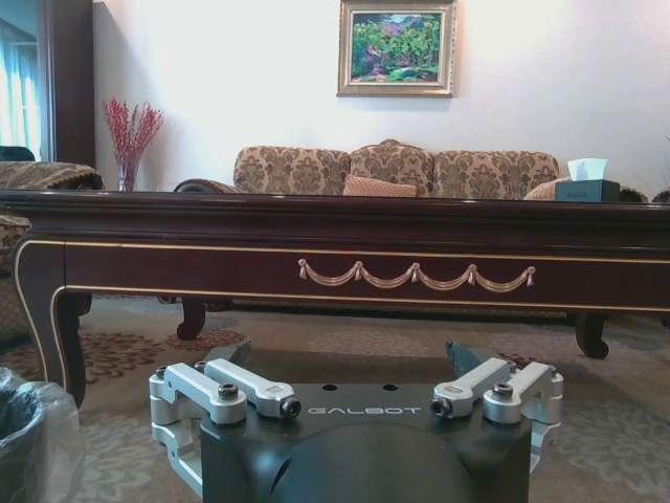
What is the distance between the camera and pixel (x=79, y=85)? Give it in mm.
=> 2840 mm
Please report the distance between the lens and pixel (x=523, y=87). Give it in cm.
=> 276.7 cm
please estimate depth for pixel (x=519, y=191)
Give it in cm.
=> 248.2 cm
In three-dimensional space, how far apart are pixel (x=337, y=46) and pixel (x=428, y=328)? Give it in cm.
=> 208.8 cm
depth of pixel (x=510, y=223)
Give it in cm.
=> 76.8 cm
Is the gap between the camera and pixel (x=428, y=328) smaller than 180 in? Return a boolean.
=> True
